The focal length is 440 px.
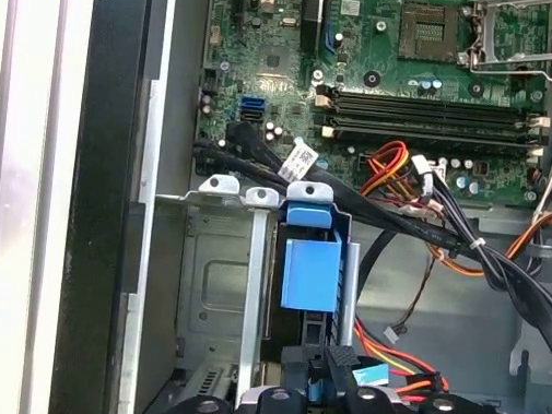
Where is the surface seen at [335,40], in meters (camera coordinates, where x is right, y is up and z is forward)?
(0.041, 0.116, 0.300)

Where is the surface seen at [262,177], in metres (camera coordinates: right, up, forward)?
(-0.007, 0.017, 0.245)

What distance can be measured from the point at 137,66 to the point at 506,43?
27.3 cm

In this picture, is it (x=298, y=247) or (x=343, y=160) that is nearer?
(x=298, y=247)

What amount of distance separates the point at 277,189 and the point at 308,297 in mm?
93

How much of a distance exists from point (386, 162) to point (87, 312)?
0.611 feet

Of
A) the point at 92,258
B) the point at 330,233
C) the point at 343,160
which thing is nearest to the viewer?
the point at 92,258

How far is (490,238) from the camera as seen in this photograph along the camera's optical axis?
1.015 feet

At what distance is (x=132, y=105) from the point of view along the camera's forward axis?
5.92 inches

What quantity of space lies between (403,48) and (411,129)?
6.1 cm

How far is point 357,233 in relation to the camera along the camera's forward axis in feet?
1.054

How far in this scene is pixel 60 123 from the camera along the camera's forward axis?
0.330 meters

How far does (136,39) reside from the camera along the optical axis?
0.151 m

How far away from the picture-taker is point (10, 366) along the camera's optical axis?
1.072 feet

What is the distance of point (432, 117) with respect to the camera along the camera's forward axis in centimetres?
29.7

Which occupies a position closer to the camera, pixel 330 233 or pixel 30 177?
pixel 330 233

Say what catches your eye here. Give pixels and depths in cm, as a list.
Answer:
- grey cage (215, 283): 31.9 cm

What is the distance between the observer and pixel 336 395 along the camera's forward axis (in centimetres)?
12.2
